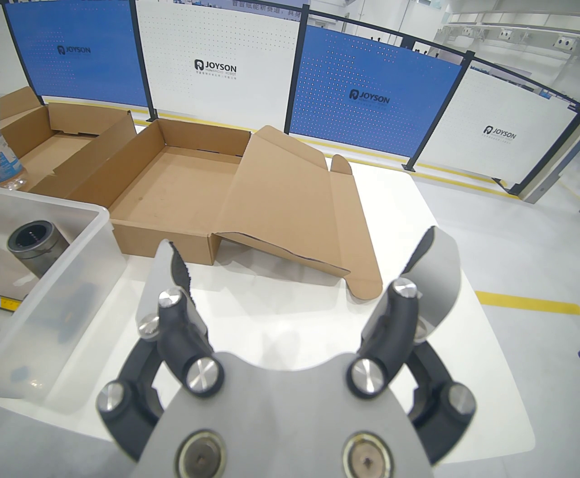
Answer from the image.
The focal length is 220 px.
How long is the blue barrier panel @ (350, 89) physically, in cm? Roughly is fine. 138
